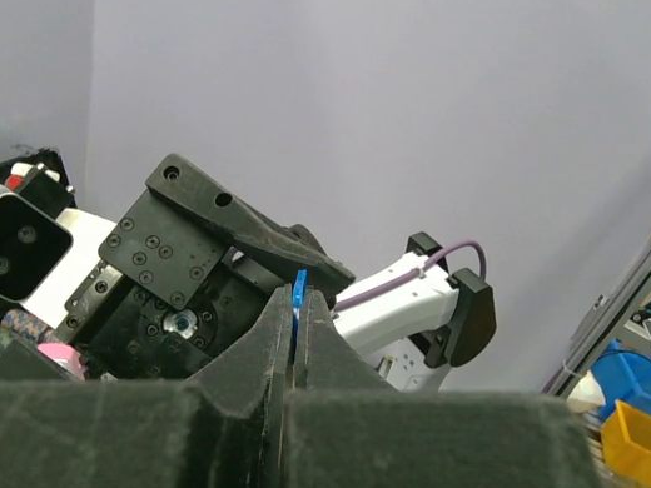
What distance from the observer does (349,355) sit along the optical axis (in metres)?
0.095

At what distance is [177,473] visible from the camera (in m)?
0.036

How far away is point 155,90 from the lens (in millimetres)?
920

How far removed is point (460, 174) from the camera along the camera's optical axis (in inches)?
31.48

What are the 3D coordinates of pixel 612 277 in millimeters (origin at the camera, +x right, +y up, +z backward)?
(463, -53, -787)

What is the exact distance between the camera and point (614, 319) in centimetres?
78.4

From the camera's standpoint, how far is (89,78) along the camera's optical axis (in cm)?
94.7

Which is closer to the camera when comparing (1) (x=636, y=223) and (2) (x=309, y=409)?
(2) (x=309, y=409)

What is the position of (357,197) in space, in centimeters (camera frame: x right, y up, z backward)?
(5.7, 8.4, -87.5)

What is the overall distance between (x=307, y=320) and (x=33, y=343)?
76.9 cm

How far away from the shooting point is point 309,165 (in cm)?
88.0

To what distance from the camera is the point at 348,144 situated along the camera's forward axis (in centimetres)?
84.0

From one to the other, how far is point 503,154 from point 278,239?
0.660m

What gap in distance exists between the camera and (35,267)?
0.232m

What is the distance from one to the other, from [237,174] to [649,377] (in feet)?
3.230

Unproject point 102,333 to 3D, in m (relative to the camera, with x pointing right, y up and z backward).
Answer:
(-0.105, -0.042, -0.229)

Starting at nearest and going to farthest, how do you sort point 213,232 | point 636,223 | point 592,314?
point 213,232 → point 636,223 → point 592,314

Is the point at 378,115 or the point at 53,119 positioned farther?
the point at 53,119

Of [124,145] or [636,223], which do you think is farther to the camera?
[124,145]

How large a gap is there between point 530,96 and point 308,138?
36.1 centimetres

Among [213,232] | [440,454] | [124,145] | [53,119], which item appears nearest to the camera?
[440,454]

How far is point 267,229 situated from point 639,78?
0.687m

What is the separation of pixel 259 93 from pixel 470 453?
0.878m
